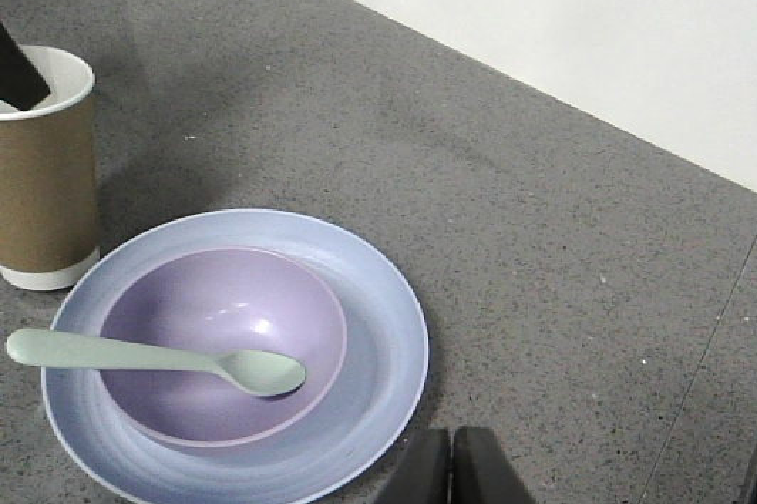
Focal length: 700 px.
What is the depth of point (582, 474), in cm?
42.7
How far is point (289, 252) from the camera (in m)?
0.49
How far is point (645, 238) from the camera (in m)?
0.57
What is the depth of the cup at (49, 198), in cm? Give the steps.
True size ≈ 14.4 cm
Edges: (49, 47), (49, 289)
Apparent size = 289 − 47 = 242 px
Distance from the camera = focal length × true size ÷ apparent size = 700 × 14.4 ÷ 242 = 41.7 cm
